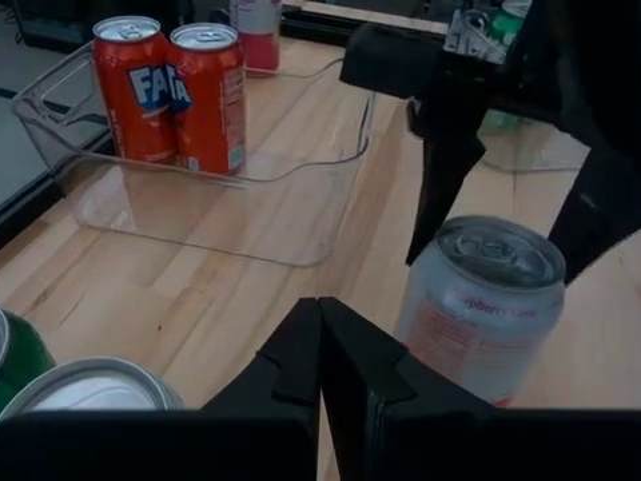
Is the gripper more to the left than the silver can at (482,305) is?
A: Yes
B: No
A

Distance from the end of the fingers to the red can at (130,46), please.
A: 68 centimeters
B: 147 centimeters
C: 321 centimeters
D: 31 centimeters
D

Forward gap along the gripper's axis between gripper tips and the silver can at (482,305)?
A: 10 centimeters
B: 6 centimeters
B

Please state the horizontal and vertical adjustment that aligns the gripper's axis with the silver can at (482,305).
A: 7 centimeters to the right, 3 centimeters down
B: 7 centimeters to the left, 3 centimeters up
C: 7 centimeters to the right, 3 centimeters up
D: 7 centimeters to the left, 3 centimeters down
A

